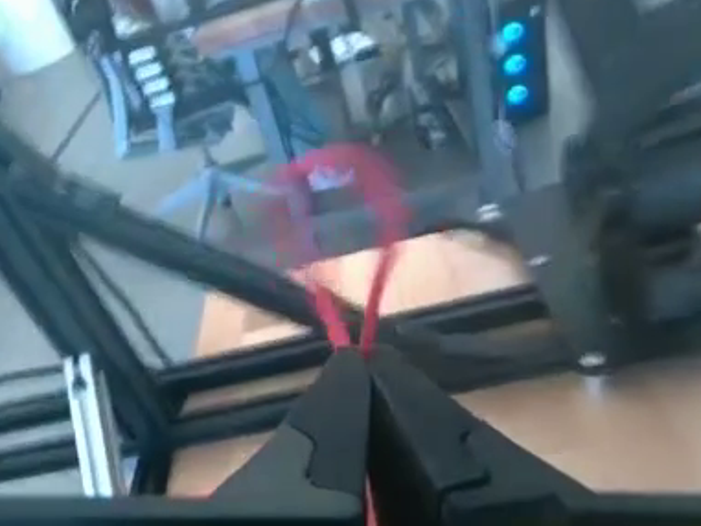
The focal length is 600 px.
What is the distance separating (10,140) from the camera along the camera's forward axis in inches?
11.90

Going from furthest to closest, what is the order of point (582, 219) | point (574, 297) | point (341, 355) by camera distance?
point (574, 297)
point (582, 219)
point (341, 355)

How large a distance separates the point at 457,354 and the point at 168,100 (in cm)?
150.4

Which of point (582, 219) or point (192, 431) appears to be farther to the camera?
point (192, 431)

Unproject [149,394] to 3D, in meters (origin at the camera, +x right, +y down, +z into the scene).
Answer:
(-0.143, 0.093, 0.411)

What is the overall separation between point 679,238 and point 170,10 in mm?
1560

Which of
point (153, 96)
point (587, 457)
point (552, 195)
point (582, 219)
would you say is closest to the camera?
point (587, 457)

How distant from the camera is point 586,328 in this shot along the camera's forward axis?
398 millimetres

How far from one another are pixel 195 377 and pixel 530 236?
11.26 inches

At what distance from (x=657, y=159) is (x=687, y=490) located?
177mm

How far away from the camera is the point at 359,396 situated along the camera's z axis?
0.084m

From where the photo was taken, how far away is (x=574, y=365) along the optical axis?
397mm

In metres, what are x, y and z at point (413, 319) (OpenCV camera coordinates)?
(0.046, 0.042, 0.453)

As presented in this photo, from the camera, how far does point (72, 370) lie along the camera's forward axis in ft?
1.241

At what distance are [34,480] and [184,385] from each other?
13.9 cm

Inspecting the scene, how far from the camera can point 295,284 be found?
367 mm

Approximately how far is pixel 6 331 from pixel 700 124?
2.425m

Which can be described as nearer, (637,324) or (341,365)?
(341,365)

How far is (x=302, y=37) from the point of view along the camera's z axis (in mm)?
1671

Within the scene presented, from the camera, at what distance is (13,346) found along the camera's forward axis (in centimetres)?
209.7

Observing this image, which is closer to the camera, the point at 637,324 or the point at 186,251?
the point at 186,251

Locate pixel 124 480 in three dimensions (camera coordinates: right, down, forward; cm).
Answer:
(-14.8, 14.3, 37.5)

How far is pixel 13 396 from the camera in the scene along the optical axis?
504mm
